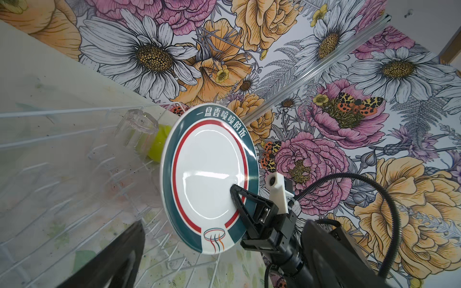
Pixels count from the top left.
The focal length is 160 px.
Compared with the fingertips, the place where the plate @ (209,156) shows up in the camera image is higher.
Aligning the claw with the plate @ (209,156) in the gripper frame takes 2 cm left and 5 cm down.
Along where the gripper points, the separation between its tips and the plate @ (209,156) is 15 cm.
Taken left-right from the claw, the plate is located 2 cm left.
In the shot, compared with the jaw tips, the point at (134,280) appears lower.
